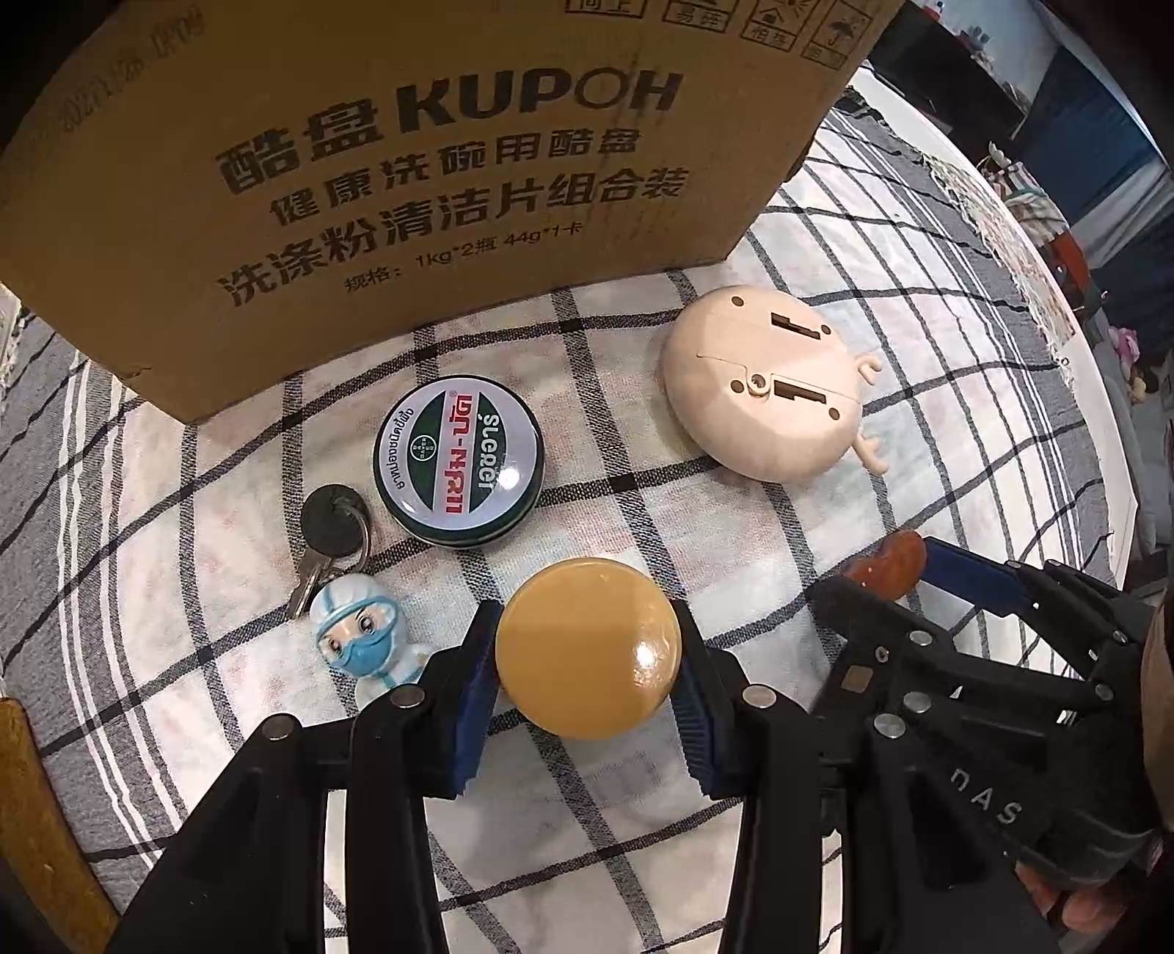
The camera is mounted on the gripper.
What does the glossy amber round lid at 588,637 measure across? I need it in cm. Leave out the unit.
3.9
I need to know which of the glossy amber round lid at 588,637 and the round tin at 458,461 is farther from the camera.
round tin
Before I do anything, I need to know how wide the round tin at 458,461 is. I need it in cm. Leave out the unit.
4.7
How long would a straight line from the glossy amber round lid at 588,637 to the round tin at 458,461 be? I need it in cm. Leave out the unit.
5.8
